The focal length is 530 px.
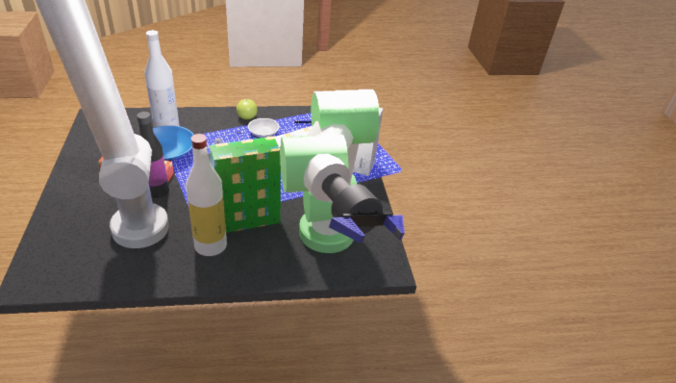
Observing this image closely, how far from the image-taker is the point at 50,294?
3.551 feet

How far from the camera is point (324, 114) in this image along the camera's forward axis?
96.3 cm

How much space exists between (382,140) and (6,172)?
1865mm

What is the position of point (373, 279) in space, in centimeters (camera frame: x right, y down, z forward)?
(7.9, 19.8, 119.2)

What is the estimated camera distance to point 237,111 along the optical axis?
163.4 cm

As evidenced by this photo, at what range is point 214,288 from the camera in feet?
3.720

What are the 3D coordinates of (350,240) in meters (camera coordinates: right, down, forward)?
(0.029, 0.115, 1.252)

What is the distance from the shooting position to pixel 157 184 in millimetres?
1318

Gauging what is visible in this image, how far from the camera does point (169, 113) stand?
5.025ft

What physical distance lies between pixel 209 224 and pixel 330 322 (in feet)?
2.973

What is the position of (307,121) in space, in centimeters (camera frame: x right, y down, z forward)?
(-9.8, -22.0, 165.9)

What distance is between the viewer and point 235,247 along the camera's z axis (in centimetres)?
123.2

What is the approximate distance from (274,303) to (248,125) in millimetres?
721

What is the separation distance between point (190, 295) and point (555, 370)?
1.345 m

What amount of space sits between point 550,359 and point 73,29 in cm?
177.6

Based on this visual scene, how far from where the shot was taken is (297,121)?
1.656m

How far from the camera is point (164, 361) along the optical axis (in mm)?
1733

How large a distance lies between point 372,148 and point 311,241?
1.117 ft
